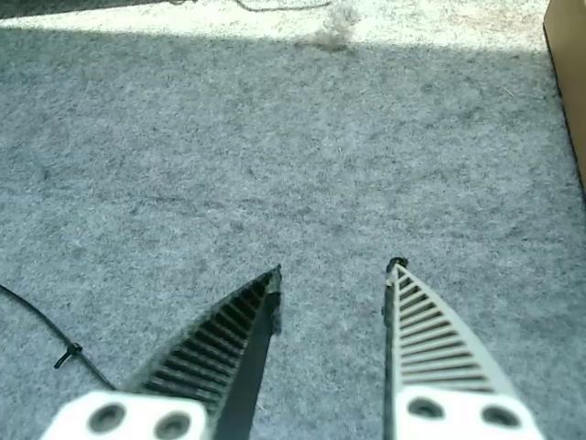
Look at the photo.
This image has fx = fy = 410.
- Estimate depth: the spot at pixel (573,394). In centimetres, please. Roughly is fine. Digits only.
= 16
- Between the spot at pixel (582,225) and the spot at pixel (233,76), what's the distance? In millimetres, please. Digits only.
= 207
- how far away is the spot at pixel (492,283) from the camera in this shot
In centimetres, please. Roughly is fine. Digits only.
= 19
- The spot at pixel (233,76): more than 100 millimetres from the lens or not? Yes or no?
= Yes.
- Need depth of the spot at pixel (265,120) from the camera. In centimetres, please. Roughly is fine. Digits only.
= 24
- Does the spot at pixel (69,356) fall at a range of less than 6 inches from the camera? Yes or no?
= No.
